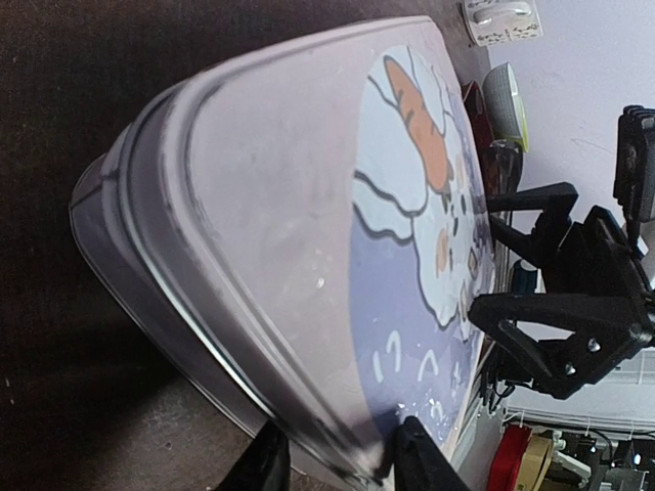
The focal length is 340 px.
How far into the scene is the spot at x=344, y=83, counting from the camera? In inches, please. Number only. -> 2.8
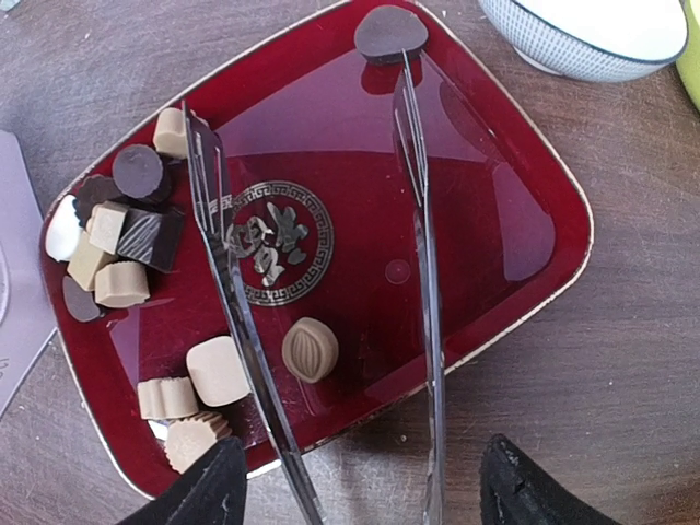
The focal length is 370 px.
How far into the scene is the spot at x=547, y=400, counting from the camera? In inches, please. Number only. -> 5.4
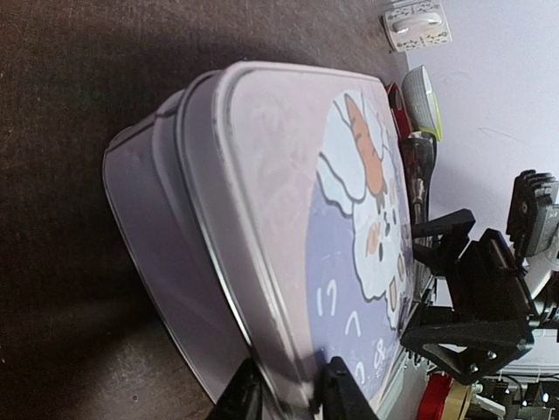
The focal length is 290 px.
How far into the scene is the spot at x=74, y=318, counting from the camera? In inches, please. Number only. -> 3.3
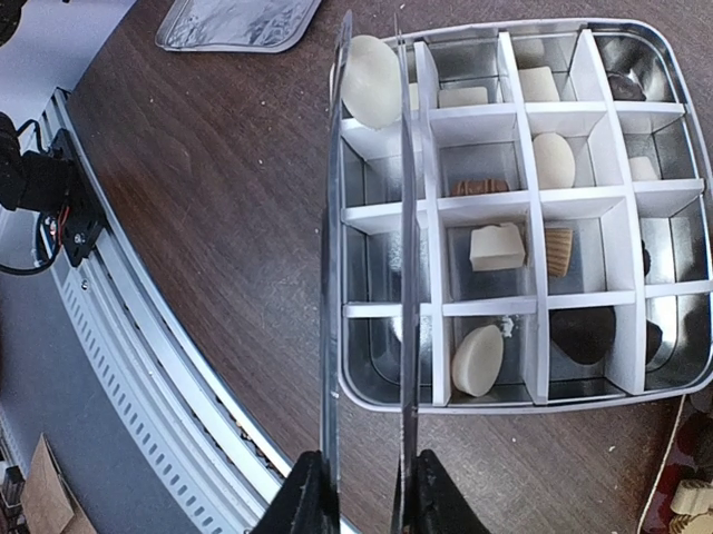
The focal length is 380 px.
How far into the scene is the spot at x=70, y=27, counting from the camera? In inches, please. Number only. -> 12.8
